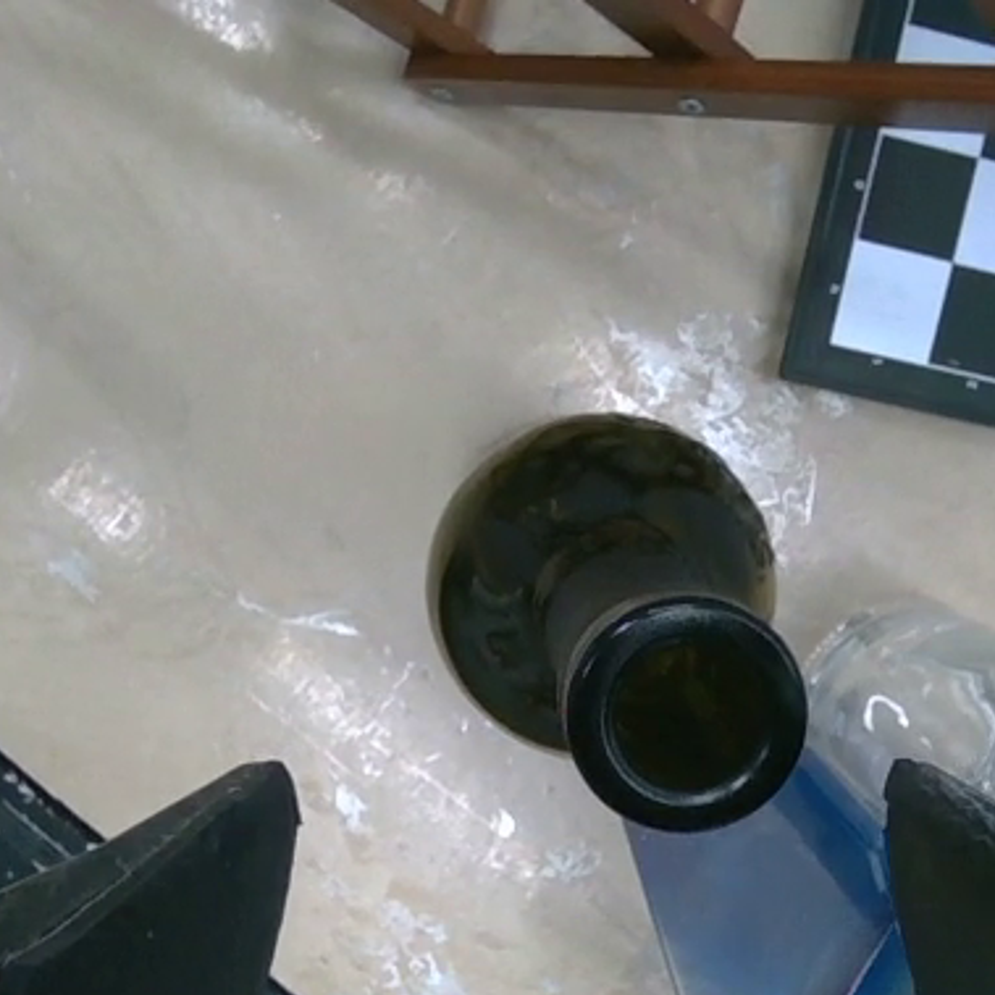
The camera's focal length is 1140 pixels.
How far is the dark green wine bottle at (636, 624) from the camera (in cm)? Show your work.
Actual size ≈ 6.8 cm
Opposite edges: (451, 668), (773, 592)
Apparent size = √((773 − 451)² + (668 − 592)²) = 331 px
Depth = focal length × actual size ÷ apparent size = 1140 × 6.8 ÷ 331 = 23.4 cm
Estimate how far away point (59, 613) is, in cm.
41.3
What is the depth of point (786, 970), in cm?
18.8
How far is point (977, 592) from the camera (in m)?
0.440
